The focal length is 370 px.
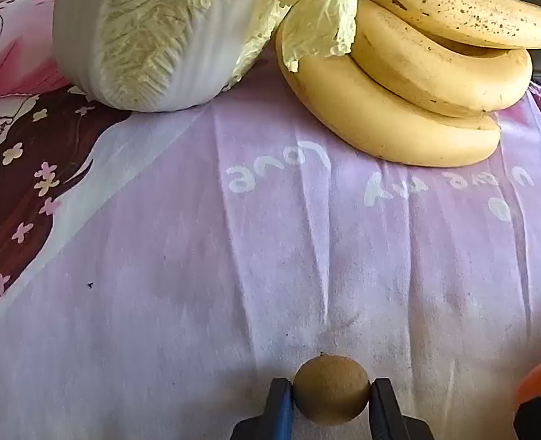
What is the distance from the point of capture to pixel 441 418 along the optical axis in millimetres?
120

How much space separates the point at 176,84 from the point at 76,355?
0.382 ft

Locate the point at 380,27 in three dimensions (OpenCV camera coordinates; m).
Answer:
(0.047, -0.094, 0.151)

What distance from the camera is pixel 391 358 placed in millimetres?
131

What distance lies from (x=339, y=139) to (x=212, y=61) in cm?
8.0

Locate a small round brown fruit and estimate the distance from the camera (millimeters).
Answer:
(331, 389), 102 millimeters

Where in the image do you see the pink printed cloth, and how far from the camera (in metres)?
(221, 267), 0.139 metres

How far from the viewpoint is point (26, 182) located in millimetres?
147

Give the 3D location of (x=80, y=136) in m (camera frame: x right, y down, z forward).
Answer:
(-0.096, -0.046, 0.166)

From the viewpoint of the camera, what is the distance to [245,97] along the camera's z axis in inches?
7.63

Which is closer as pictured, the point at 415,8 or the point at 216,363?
the point at 216,363

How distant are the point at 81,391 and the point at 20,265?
5.9 cm

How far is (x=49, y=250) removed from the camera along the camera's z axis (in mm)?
132

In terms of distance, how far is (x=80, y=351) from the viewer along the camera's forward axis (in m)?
0.114

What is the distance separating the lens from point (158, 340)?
12.1 cm

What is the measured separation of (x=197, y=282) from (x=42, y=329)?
0.211 feet

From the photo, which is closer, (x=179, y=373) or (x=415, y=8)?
(x=179, y=373)

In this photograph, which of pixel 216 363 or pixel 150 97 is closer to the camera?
pixel 216 363

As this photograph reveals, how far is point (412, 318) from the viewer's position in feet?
0.467
